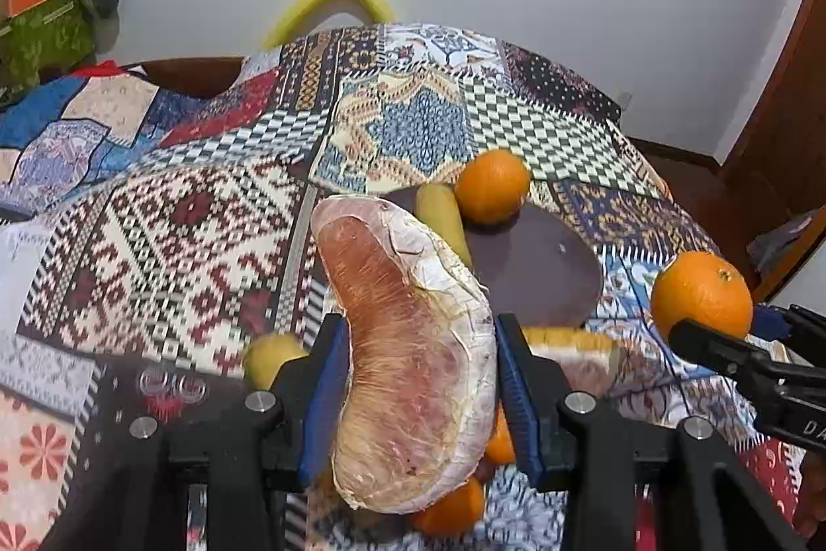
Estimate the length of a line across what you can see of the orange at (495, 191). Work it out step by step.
True span ~ 5.7 cm
Edges: (472, 160), (513, 215)
Span in pixels = sqrt((513 - 472)**2 + (215 - 160)**2) = 69 px
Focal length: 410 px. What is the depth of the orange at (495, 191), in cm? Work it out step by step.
Distance = focal length * true span / span in pixels = 410 * 5.7 / 69 = 33.9 cm
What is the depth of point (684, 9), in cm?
132.7
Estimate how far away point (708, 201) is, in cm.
171.1
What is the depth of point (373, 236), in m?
0.124
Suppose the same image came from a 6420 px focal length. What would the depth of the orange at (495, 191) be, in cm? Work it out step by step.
Distance = focal length * true span / span in pixels = 6420 * 5.7 / 69 = 530.3 cm
